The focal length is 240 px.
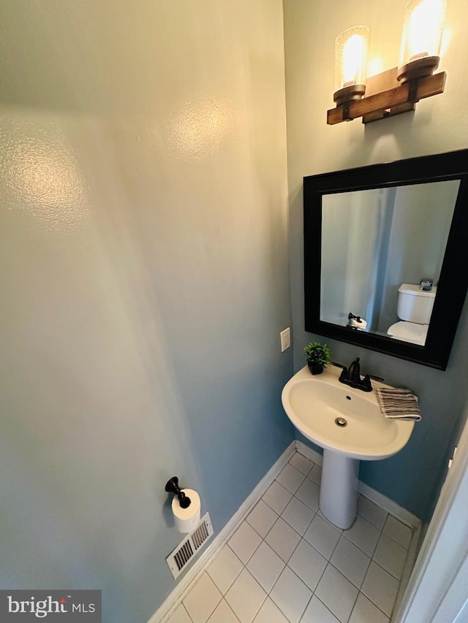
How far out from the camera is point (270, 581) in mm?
1220

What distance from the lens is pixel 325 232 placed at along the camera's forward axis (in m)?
1.15

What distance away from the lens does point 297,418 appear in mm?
1146

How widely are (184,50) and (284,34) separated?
569 millimetres

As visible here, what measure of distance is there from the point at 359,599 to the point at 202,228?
1.84 meters

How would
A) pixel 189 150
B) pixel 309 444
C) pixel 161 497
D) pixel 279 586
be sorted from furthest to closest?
pixel 309 444 → pixel 279 586 → pixel 161 497 → pixel 189 150

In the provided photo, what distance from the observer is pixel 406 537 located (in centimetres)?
132

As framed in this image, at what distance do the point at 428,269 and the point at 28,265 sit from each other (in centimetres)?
130

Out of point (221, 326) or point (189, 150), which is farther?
point (221, 326)

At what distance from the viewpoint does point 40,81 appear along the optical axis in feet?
1.72

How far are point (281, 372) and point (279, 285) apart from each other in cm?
57

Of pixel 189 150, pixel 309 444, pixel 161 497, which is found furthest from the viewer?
pixel 309 444

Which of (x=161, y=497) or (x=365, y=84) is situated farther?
(x=161, y=497)

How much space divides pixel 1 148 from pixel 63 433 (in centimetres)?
72

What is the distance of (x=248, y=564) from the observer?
1291mm

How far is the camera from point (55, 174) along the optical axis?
0.57m

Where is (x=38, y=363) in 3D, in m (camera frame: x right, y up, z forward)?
(-0.51, -0.13, 0.61)

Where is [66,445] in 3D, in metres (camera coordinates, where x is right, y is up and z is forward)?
(-0.49, -0.40, 0.70)

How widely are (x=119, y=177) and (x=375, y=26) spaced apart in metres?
1.00

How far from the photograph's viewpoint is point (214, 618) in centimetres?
113

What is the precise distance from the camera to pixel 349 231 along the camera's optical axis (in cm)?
110

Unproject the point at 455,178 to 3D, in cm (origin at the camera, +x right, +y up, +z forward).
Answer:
(74, 45, 79)

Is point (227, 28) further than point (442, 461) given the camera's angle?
No
